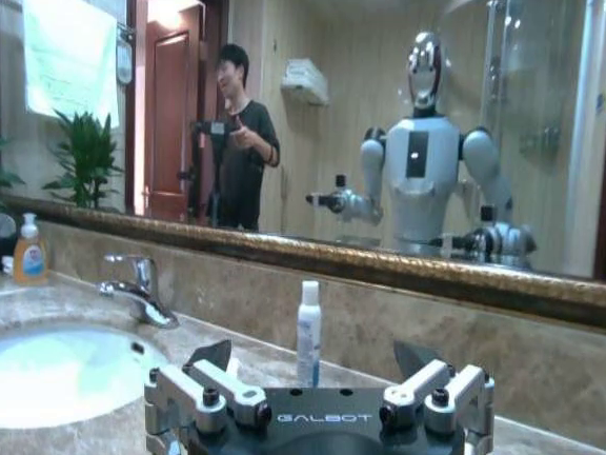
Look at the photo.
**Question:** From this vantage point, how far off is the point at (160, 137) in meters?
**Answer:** 2.7 m

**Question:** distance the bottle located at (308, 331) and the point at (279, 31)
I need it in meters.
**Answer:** 2.5 m

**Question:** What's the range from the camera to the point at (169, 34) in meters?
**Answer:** 2.7 m

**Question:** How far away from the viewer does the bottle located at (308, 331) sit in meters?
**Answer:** 0.6 m

